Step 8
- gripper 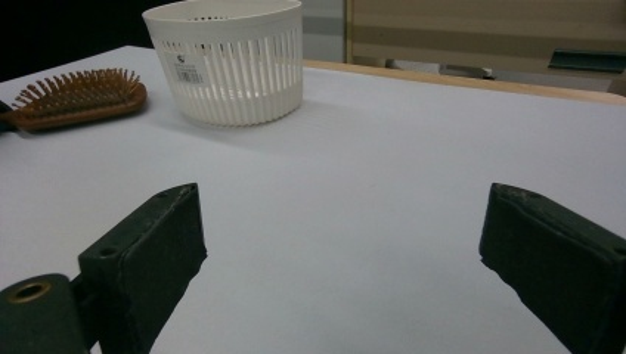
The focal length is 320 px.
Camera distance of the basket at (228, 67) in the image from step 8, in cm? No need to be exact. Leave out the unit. 28
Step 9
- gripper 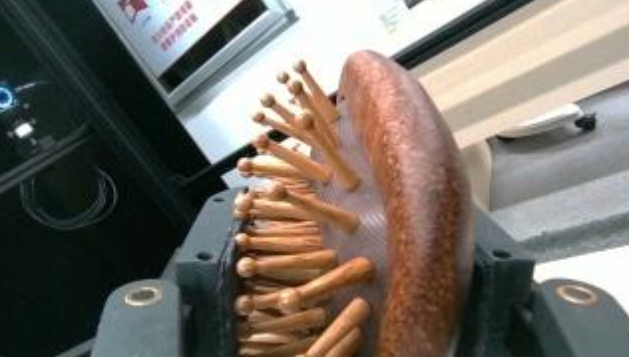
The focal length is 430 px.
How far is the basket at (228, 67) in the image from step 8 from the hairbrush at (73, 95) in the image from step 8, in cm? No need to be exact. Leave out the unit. 21
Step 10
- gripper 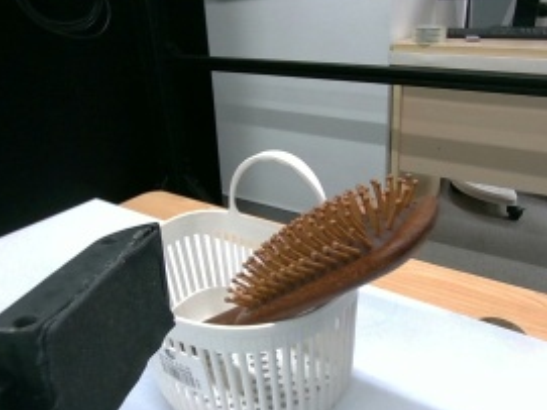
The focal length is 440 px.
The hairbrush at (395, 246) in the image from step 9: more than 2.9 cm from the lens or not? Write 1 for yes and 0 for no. 1
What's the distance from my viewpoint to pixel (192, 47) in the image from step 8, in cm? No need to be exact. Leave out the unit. 27
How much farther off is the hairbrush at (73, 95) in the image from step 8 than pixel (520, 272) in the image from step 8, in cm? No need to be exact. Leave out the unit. 27
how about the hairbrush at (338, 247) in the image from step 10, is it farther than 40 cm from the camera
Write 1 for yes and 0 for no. 0
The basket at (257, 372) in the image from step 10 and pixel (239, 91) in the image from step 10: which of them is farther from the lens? pixel (239, 91) in the image from step 10
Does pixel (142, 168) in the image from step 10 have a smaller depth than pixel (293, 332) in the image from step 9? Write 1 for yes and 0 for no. 0
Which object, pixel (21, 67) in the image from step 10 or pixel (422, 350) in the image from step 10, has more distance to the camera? pixel (21, 67) in the image from step 10
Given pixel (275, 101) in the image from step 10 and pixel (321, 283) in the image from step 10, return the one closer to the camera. pixel (321, 283) in the image from step 10
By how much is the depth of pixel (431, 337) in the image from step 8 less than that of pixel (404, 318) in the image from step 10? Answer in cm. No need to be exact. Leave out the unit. 22
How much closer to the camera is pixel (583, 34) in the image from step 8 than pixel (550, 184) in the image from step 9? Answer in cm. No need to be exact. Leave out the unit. 39
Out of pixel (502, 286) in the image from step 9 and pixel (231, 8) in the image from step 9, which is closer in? pixel (502, 286) in the image from step 9
